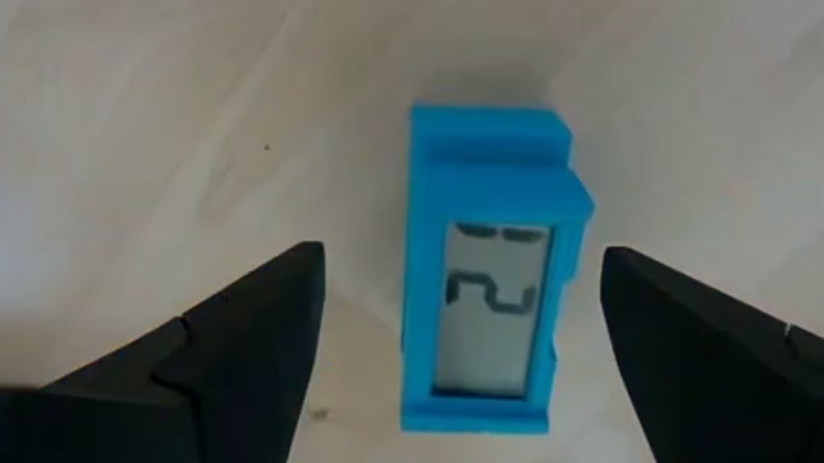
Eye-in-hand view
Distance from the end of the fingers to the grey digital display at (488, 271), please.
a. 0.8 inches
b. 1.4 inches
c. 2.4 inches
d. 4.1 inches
a.
